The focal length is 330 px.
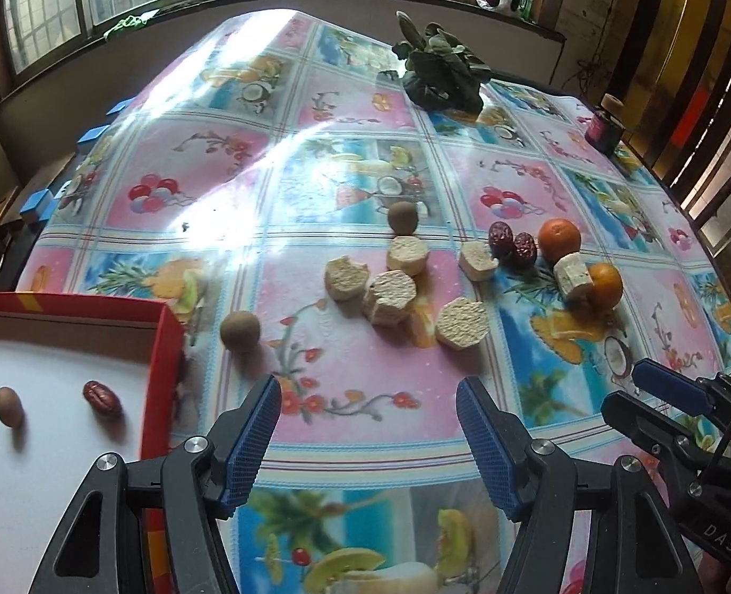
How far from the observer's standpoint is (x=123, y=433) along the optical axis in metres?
0.13

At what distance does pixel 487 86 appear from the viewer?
445 millimetres

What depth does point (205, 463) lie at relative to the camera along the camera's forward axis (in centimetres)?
6.7

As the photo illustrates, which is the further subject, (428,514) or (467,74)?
(467,74)

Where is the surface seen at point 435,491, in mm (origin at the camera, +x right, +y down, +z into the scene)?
(34, 94, 136)

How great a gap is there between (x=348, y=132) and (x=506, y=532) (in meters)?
0.35

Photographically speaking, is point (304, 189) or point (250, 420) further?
point (304, 189)

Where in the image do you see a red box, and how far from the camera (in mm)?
[158,328], 140 mm

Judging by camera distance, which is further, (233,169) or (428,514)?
(233,169)

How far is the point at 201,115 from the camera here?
25.8 centimetres

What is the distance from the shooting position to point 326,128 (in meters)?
0.30

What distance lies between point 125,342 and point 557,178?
411mm

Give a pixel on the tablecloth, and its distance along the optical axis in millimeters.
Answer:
(350, 391), 163 millimeters

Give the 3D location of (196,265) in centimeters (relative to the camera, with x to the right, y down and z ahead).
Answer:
(-11.4, -2.2, 20.0)

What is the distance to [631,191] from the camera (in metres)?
0.32

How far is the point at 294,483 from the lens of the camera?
0.13 m

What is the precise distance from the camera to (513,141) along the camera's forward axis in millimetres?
330

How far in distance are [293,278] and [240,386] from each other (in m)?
0.07

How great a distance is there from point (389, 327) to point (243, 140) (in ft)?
0.74
